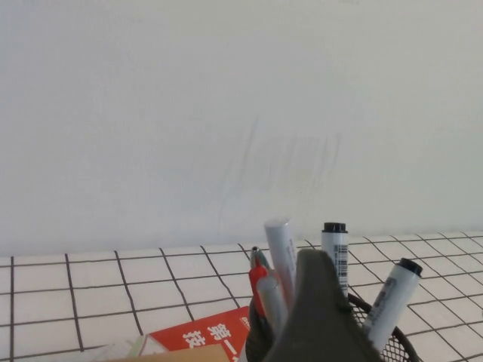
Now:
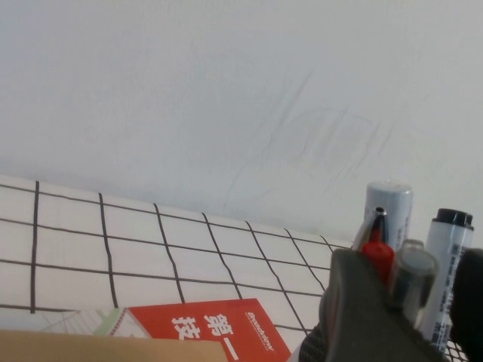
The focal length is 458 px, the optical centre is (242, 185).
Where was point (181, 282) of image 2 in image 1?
[190, 306]
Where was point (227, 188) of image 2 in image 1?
[216, 222]
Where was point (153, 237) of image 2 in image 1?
[163, 275]
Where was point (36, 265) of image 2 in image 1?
[78, 318]
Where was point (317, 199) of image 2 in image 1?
[293, 211]
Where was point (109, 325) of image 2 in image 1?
[137, 348]
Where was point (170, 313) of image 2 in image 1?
[181, 331]
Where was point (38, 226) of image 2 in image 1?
[74, 288]
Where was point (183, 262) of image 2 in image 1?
[189, 290]
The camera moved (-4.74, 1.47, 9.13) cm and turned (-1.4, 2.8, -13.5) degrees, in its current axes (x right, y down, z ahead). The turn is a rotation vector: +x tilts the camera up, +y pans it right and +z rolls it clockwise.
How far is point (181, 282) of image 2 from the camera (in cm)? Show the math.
Match in image 1: (190, 306)
Lens distortion: small
Without the rotation = (190, 306) rotated by (1.4, -2.8, 13.5) degrees = (142, 277)
Parallax in x = 142 − 181 = -39 px
Pixels from centre = 142 − 242 = -100 px
Depth = (focal length × move right − pixels from centre × move ahead) / parallax = (458 × (-4.74) − (-100) × 9.13) / (-39) = (-2170.92 − (-913)) / (-39) = -1257.92 / (-39) = 32.3 cm
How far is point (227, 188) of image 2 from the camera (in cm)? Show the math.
Match in image 1: (216, 222)
Lens distortion: small
Without the rotation = (216, 222) rotated by (1.4, -2.8, 13.5) degrees = (187, 201)
Parallax in x = 187 − 227 = -40 px
Pixels from centre = 187 − 242 = -55 px
Depth = (focal length × move right − pixels from centre × move ahead) / parallax = (458 × (-4.74) − (-55) × 9.13) / (-40) = (-2170.92 − (-502.15)) / (-40) = -1668.77 / (-40) = 41.7 cm
